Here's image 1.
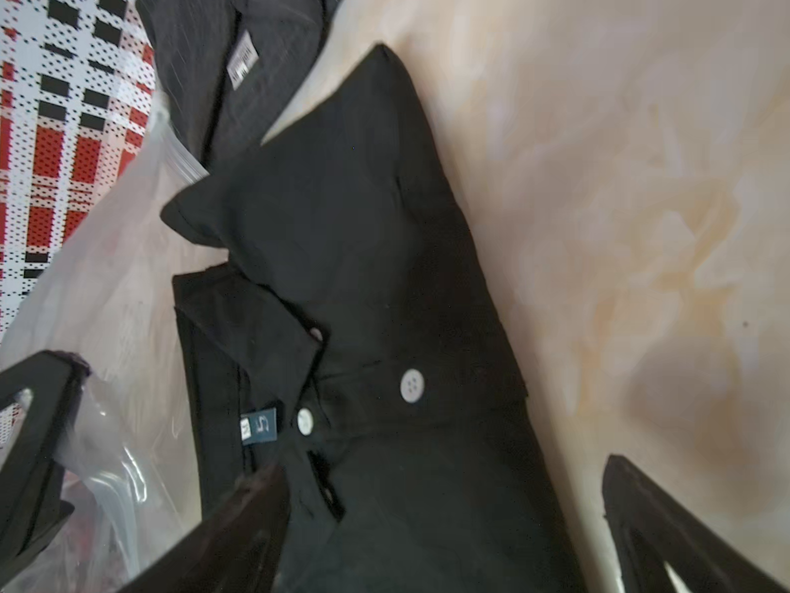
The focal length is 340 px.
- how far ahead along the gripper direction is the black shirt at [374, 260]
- 7.5cm
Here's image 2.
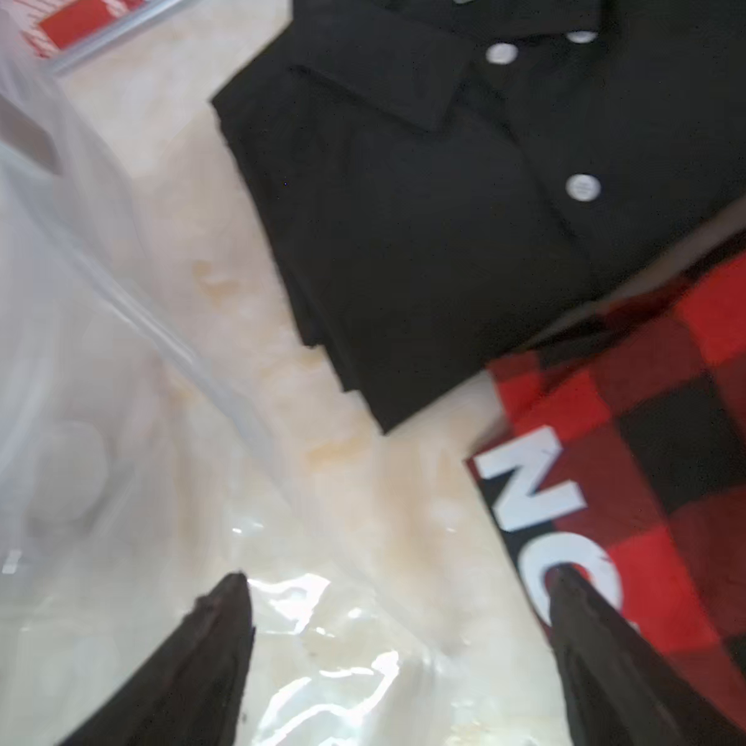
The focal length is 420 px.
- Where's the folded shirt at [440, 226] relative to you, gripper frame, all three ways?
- right by 2.1cm, up by 5.5cm, forward by 14.4cm
